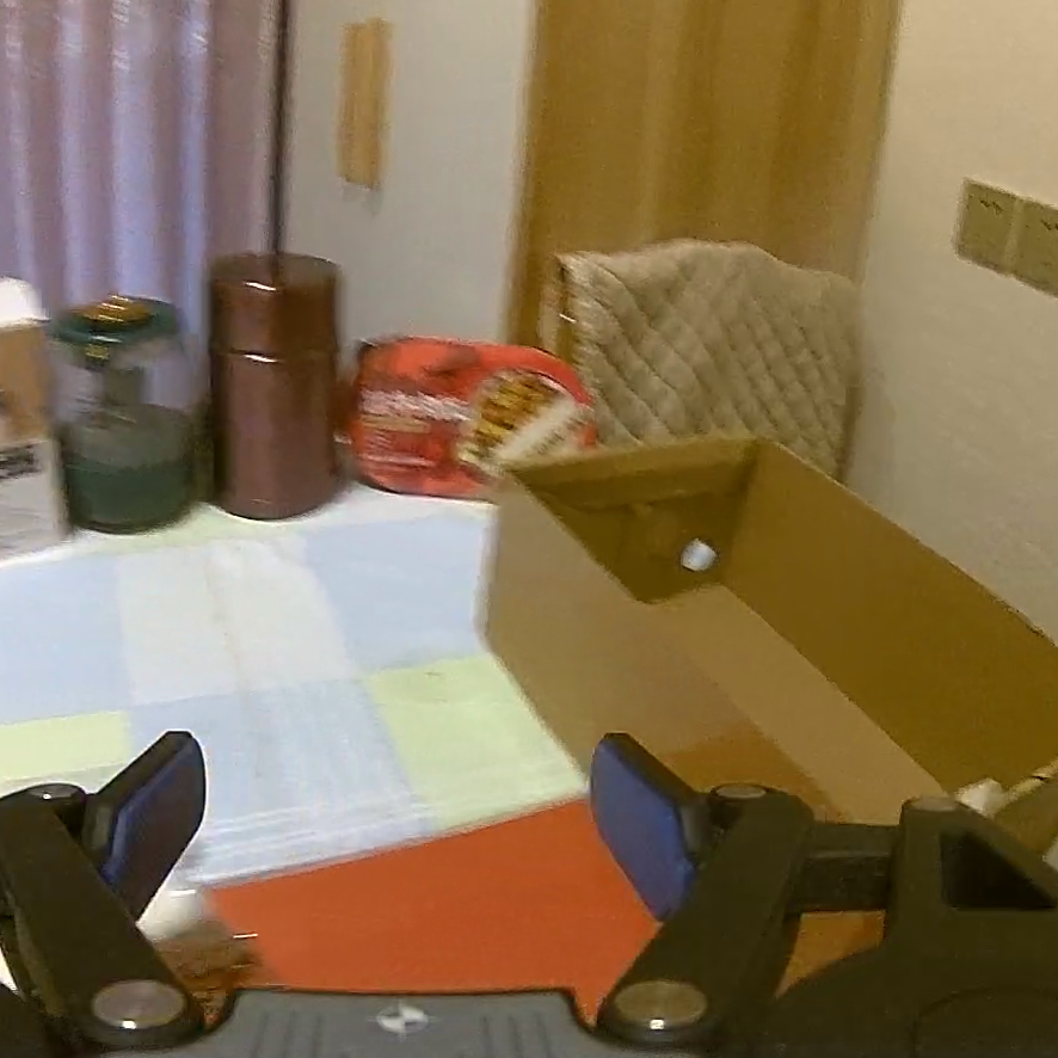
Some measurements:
Horizontal move in the image needed to bring the red food package to the cardboard box at (812, 654): right.
The side of the image the red food package must move toward to reach the brown canister is the left.
Looking at the image, the cardboard box at (812, 654) is positioned relative to the red food package in this vertical direction: down.
